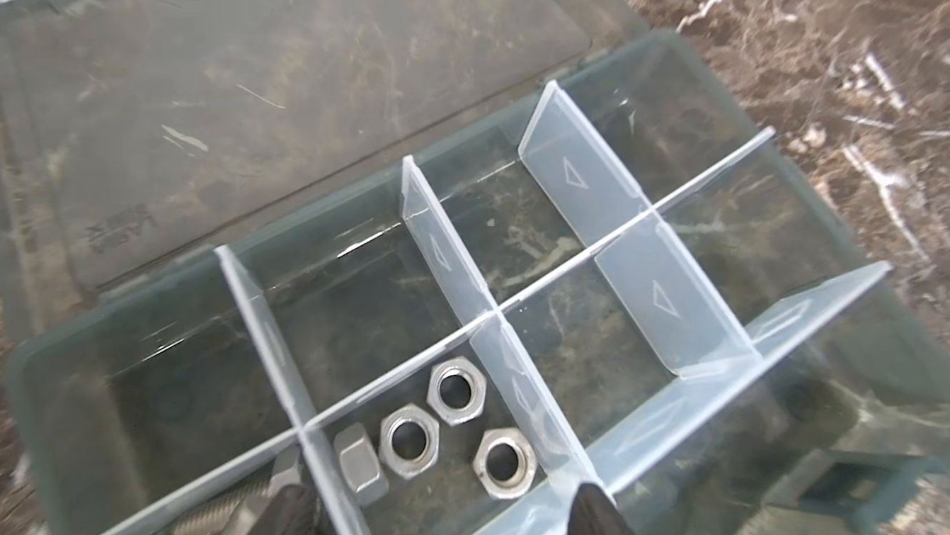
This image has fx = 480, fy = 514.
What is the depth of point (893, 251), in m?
0.255
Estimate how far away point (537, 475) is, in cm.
19.6
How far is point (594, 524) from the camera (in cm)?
8.2
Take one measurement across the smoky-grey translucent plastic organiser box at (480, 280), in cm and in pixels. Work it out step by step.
Real size ~ 31.1 cm
Edge pixels: (10, 395), (818, 198)
Apparent size = sqrt((818 - 10)**2 + (395 - 198)**2) = 832 px
